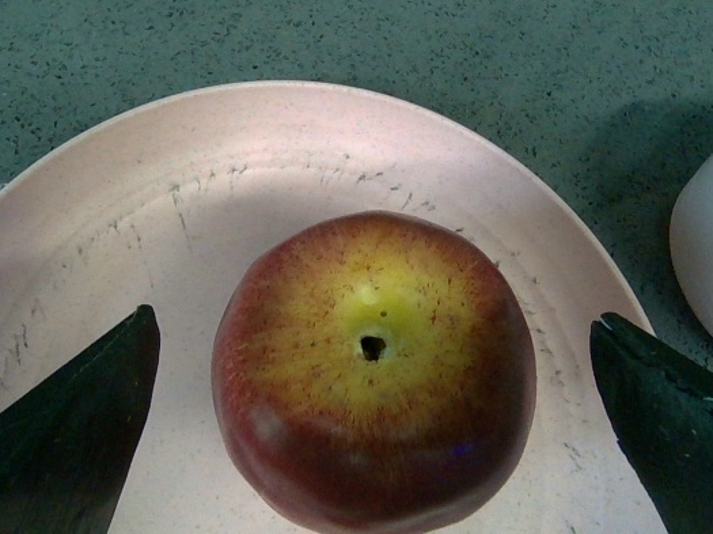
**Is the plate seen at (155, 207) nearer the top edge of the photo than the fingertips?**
yes

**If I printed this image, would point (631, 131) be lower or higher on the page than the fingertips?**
higher

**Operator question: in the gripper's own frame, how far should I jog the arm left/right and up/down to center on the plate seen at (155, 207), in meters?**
0.07 metres to the left, 0.02 metres down

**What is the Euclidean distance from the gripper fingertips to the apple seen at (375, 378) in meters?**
0.01 metres

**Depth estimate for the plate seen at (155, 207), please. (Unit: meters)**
0.19 metres

